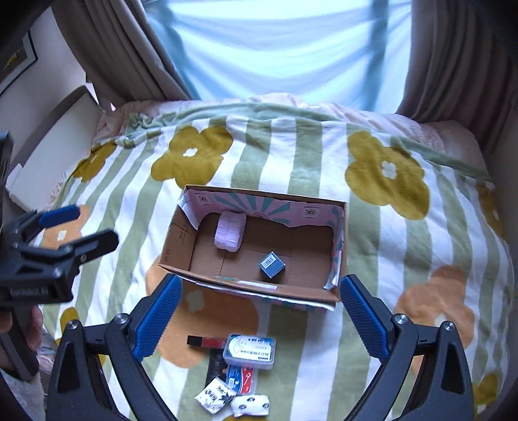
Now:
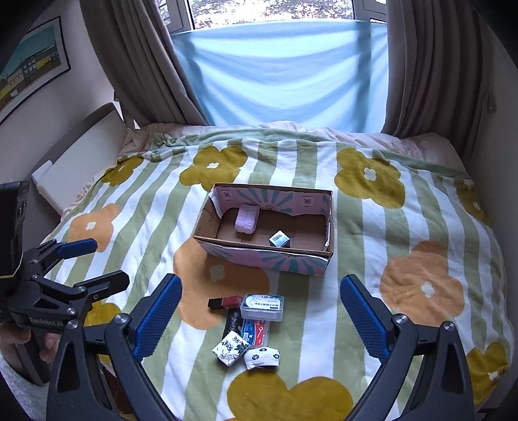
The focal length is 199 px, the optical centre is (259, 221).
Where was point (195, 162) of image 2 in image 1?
[170, 148]
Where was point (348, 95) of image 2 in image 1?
[358, 66]
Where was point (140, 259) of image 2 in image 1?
[112, 277]
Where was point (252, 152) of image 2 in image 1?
[238, 134]
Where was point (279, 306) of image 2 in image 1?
[269, 355]
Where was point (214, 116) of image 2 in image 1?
[198, 89]
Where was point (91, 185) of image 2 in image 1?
[64, 182]
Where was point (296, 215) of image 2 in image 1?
[294, 226]
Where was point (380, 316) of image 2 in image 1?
on the gripper
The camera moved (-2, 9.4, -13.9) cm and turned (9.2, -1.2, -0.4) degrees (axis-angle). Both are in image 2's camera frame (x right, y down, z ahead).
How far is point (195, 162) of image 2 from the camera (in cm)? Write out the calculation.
In image 1: (170, 148)
Lens distortion: too large to triangulate
Depth by eye: about 77.0 cm
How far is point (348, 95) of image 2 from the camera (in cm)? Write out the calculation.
In image 1: (358, 66)
Lens distortion: too large to triangulate
Depth by eye: about 81.5 cm
